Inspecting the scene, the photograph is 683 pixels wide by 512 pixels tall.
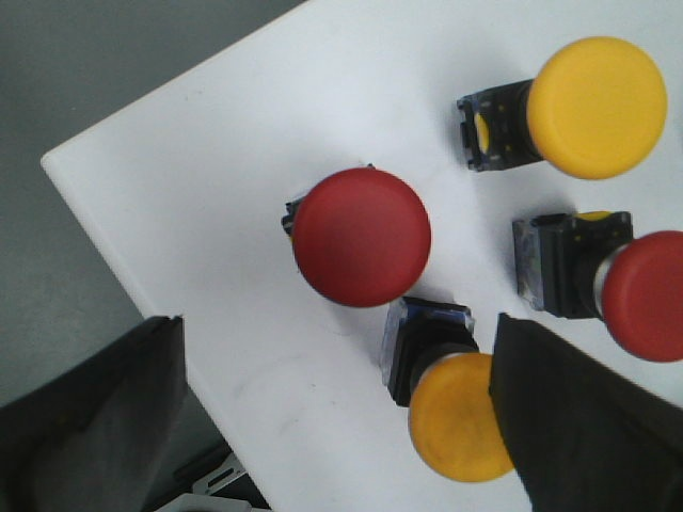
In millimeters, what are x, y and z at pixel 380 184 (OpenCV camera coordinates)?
(10, -13, 141)

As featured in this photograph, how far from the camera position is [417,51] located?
21.0 cm

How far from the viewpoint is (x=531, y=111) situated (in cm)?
14.5

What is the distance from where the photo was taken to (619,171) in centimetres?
14.6

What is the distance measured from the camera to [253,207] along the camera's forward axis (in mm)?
212

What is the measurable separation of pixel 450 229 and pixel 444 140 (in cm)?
3.7

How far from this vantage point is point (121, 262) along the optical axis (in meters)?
0.210

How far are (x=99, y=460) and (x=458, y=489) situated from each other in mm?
195

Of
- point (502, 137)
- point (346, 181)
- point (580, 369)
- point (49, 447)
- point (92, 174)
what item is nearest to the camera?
point (49, 447)

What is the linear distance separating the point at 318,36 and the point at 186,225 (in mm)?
91

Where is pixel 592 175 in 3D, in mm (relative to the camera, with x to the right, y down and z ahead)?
(70, -16, 147)

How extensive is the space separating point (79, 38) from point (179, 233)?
86.7cm

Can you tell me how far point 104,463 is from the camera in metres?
0.078

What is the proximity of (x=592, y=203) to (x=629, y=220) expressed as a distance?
4.0 centimetres

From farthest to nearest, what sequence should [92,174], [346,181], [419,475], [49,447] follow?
[419,475] → [92,174] → [346,181] → [49,447]

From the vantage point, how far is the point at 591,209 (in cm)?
22.4

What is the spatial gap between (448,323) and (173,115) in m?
0.132

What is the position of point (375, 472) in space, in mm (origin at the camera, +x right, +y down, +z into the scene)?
(14, 104, 228)

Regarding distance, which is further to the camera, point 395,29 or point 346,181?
point 395,29

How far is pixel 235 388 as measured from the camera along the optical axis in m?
0.219

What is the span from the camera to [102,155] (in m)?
0.205

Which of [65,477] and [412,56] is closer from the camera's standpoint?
[65,477]

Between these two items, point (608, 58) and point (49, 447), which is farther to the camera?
point (608, 58)
